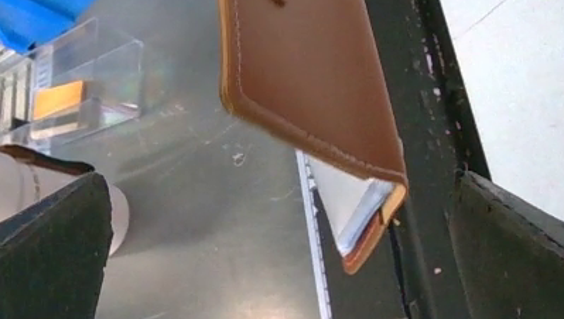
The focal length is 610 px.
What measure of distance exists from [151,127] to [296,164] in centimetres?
18.8

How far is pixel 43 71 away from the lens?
759 millimetres

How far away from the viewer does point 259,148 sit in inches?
21.08

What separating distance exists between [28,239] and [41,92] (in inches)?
27.18

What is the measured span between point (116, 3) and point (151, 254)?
12.25 inches

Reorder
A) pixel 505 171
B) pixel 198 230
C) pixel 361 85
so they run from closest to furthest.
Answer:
pixel 361 85 → pixel 505 171 → pixel 198 230

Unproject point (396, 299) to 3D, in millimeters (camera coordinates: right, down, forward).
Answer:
(80, 98, 434)

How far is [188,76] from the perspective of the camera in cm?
60.9

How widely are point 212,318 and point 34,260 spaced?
43.9cm

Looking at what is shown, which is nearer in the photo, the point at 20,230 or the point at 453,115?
the point at 20,230

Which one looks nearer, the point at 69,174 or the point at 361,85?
the point at 361,85

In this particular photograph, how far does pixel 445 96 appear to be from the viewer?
44.7 centimetres

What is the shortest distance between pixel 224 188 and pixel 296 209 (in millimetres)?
82

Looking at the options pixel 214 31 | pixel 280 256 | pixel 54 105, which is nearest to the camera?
pixel 280 256

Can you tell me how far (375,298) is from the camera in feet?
1.454

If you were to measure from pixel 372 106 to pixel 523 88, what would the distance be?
283 mm

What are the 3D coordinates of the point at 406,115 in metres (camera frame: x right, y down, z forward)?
(0.094, -0.034, 0.461)

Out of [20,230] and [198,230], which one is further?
[198,230]

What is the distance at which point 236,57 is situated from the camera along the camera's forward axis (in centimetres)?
13.2

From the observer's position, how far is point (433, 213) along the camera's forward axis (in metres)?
0.433

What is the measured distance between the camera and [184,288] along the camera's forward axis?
55.0 centimetres

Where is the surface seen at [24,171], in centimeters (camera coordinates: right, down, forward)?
(-22.2, 1.0, 52.6)

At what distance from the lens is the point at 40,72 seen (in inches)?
30.05
